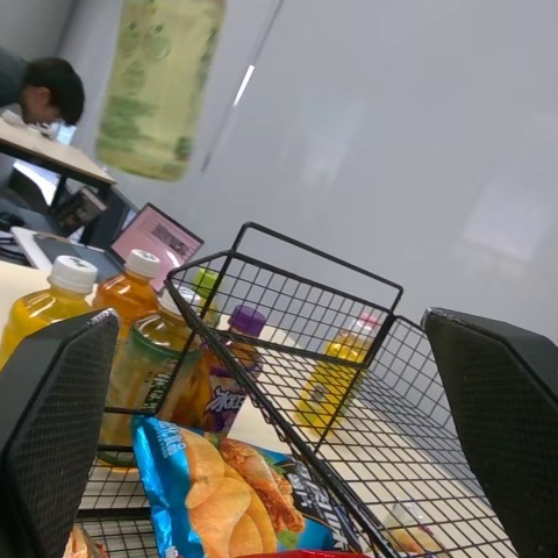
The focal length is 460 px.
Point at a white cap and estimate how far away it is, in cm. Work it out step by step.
Location: (76, 276)
Edges: (53, 267), (95, 281)
Size in pixels = sqrt((95 - 53)**2 + (281 - 267)**2) = 44 px
Actual size ~ 2.9 cm
Depth = focal length * actual size / size in pixels = 460 * 2.9 / 44 = 30.3 cm
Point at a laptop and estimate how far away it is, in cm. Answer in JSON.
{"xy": [152, 231], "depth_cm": 143.7}
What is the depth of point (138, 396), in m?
0.362
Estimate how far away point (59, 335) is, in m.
0.077
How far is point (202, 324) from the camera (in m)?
0.264
